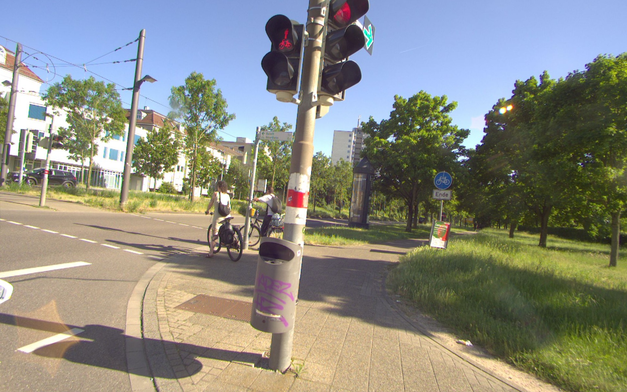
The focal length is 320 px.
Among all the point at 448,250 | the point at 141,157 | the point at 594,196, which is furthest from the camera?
the point at 141,157

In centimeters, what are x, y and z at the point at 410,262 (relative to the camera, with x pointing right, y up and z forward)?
(262, -152, 880)

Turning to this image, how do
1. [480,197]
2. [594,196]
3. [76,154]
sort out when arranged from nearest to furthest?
[594,196], [480,197], [76,154]

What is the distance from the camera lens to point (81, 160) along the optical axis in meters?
39.2

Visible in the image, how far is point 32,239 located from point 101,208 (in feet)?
30.7

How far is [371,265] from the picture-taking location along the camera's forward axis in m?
8.66

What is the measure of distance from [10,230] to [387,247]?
1143cm

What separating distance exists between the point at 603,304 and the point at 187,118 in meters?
20.6

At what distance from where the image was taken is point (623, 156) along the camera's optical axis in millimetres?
14146

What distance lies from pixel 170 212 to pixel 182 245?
938cm

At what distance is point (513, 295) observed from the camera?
19.5 feet

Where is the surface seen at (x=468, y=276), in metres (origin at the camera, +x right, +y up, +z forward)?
(3.37, -1.52, 7.08)

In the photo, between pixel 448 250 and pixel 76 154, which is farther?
pixel 76 154

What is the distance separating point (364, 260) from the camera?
9121mm

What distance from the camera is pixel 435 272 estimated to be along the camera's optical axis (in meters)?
7.47

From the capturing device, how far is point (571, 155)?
14649mm

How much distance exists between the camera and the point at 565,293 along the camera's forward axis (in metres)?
6.30

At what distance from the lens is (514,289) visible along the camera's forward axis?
631 cm

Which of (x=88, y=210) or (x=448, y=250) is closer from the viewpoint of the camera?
(x=448, y=250)

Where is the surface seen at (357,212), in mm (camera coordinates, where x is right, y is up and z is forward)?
(3050, -555, 23048)

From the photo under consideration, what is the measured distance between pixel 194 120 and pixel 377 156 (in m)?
12.7

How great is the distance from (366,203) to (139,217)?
566 inches

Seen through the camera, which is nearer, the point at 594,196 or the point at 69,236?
the point at 69,236
